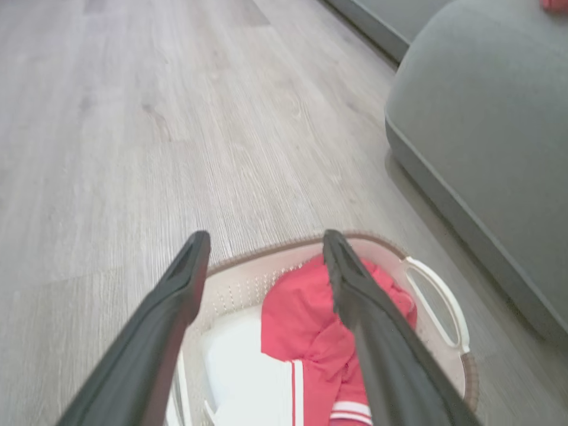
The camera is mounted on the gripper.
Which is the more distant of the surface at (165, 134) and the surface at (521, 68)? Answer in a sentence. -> Given the surface at (165, 134) and the surface at (521, 68), the farther one from the lens is the surface at (165, 134).
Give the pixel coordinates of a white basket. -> (246, 281)
